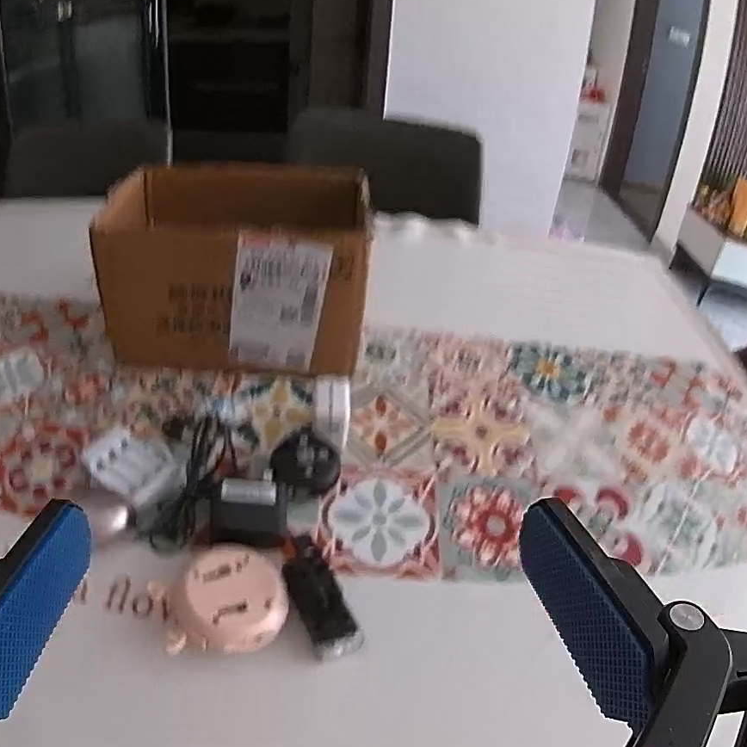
Does the round black plug have a width below 29 mm? Nope
How far should the round pink gadget at pixel x=226, y=600 move left/right, up/down and forward/back, in the camera's frame, to reach where the dark adapter at pixel x=246, y=505 is? In millimetres, please. Right 7 mm; up 42 mm; forward 63 mm
Answer down or up: on screen, which way is the round pink gadget from the round black plug? Down
Relative to the photo, should the white block at pixel x=334, y=406 be pushed down or up so it arrives at the round pink gadget? Down
